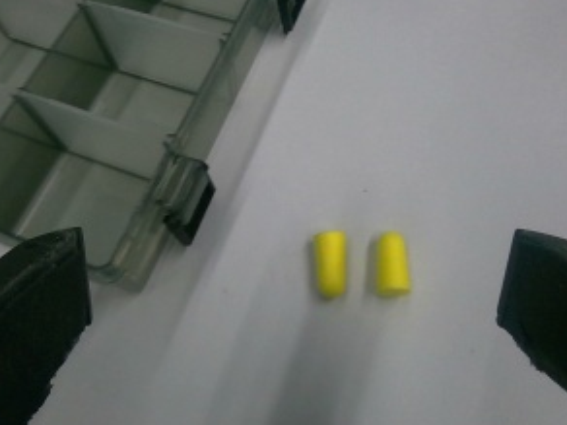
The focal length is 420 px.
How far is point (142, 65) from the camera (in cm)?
19.6
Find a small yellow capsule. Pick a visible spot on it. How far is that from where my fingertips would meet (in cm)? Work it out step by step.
Where the fingertips would meet: pixel (292, 243), depth ≈ 11.4 cm
Small yellow capsule: pixel (329, 241), depth ≈ 16.4 cm
Ahead = object depth - fingertip depth = 16.4 - 11.4 = 5.0 cm
Right of the fingertips ≈ 1.9 cm
Down from the fingertips ≈ 0.3 cm
Distance = sqrt(ahead^2 + right^2 + down^2) = sqrt(5.0^2 + 1.9^2 + 0.3^2) = 5.4 cm
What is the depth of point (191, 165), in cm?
15.1
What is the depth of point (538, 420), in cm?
15.1
